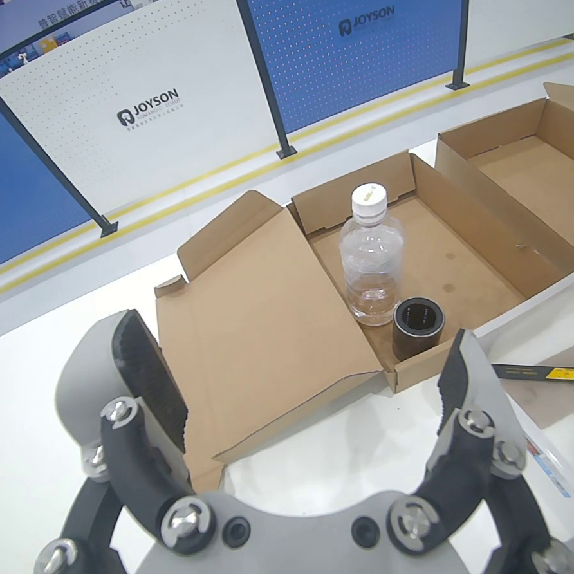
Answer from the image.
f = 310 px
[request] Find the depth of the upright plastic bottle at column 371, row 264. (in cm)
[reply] around 30.6 cm
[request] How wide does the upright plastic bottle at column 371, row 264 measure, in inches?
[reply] around 2.4 in
